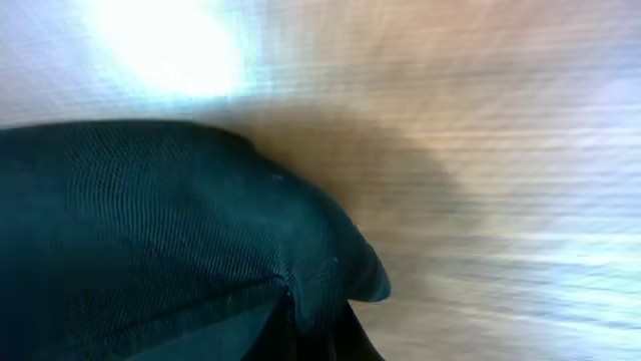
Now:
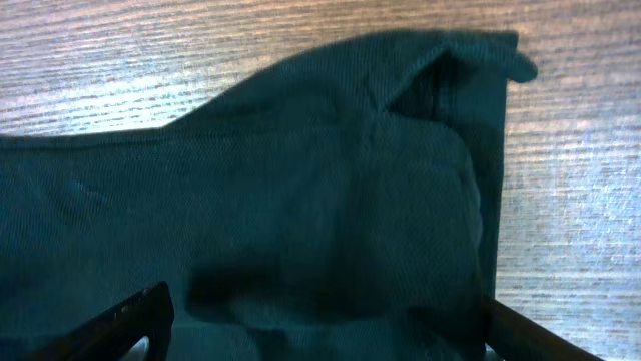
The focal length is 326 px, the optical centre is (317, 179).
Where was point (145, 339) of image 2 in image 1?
on the gripper
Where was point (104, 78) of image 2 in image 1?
out of view
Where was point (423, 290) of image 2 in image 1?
moved
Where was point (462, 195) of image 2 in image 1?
moved
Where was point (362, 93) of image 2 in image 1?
moved
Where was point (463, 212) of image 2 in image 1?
moved
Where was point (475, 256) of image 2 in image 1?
moved
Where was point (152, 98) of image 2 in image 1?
out of view
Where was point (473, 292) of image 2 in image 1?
on the gripper
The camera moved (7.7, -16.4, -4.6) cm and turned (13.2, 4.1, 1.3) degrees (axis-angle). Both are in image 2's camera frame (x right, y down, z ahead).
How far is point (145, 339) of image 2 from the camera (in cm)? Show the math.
In image 1: it moves with the camera, so can't triangulate
Depth ≈ 7.9 cm
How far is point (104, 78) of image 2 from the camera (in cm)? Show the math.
In image 1: out of view, so can't triangulate
Depth ≈ 11.4 cm
